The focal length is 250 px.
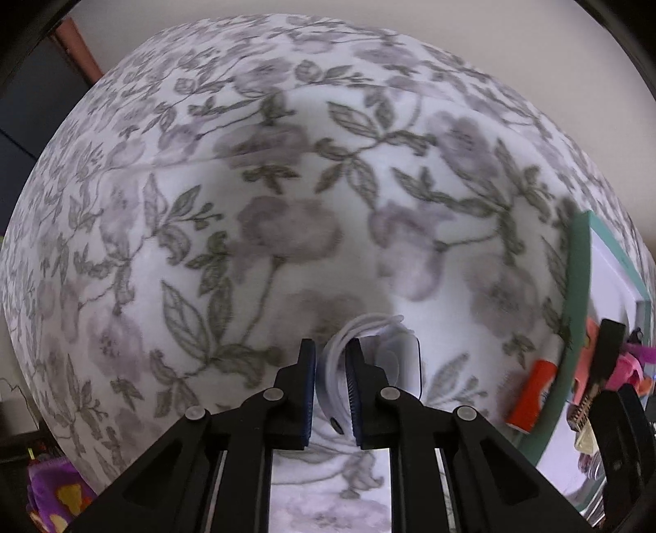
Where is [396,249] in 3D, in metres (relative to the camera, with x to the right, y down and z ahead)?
(0.042, -0.019, 0.148)

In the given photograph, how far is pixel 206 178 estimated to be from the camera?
0.157 m

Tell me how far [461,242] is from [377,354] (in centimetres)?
9.0

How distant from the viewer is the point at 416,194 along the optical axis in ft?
0.505

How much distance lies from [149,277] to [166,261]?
0.061 feet

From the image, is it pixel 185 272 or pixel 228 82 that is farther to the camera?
pixel 228 82

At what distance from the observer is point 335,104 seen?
169 mm

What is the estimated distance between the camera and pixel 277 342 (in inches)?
5.46

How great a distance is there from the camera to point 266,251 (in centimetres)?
14.8

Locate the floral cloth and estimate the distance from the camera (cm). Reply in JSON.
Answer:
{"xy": [197, 230], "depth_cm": 15.1}

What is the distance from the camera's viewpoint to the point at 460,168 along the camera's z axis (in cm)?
15.8

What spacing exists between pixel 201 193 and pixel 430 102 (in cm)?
20.6

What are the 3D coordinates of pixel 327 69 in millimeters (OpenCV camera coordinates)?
(1, -205, 180)

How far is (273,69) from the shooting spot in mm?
183

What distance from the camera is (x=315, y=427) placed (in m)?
0.130

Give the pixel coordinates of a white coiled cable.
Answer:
[361, 328]

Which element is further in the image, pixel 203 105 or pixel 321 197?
pixel 203 105

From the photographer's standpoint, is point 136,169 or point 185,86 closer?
point 136,169
